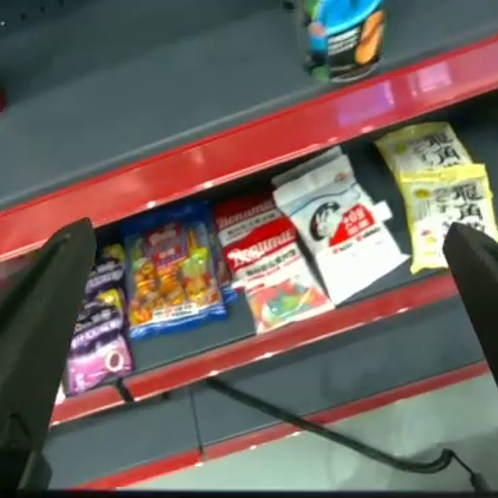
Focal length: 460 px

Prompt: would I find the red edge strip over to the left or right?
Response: Right.

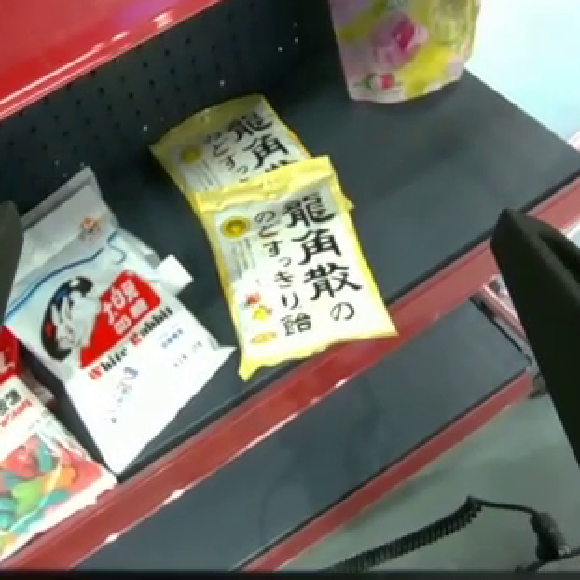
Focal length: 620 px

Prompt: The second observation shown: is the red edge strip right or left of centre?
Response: Left.

